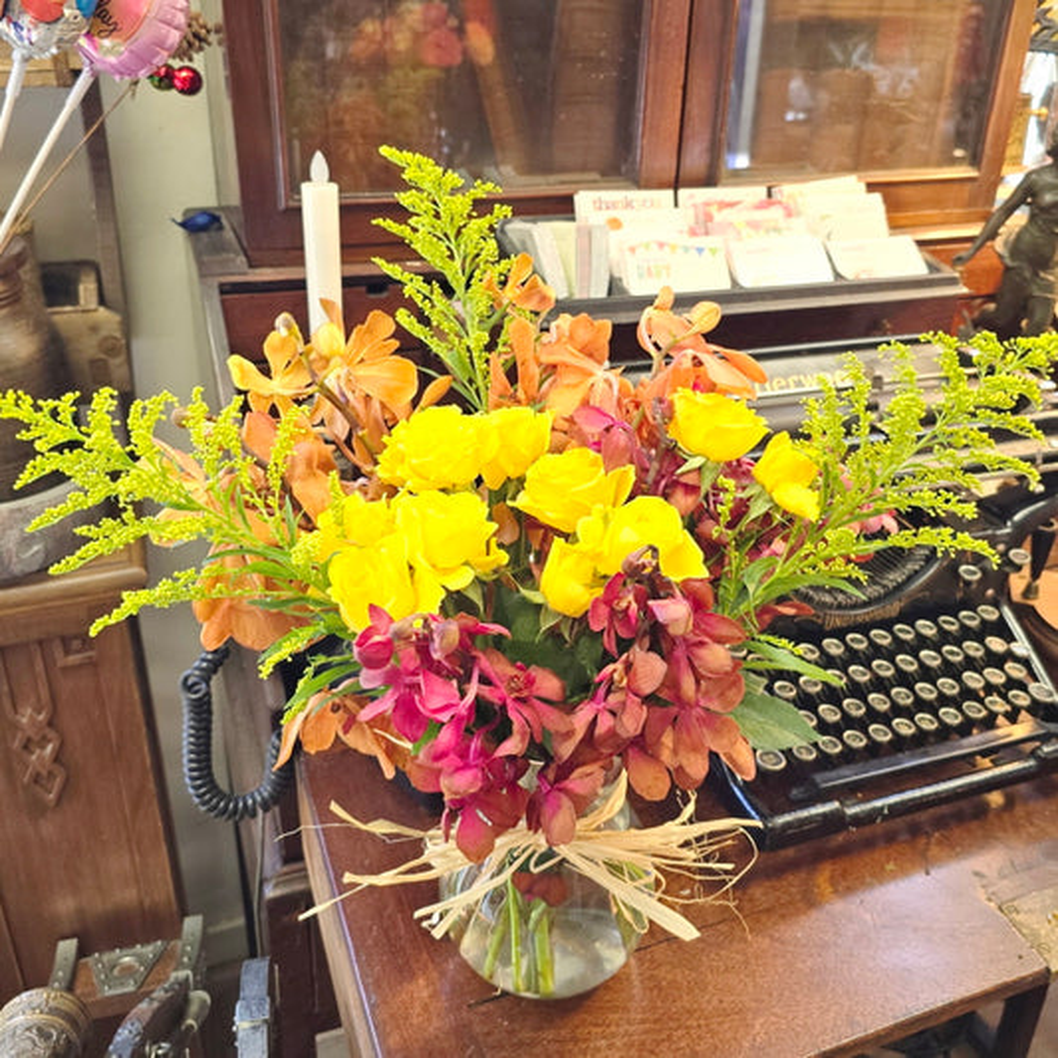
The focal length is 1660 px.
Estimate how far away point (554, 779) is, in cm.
89.2
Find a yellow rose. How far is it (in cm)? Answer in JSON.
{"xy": [640, 534], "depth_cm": 83.2}
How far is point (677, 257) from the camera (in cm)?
133.0
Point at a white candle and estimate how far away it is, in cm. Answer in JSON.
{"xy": [320, 241], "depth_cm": 108.4}
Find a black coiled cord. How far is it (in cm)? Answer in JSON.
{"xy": [203, 751], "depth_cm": 120.3}
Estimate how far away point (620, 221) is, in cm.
134.8
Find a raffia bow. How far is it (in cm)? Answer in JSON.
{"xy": [584, 852], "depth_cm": 96.9}
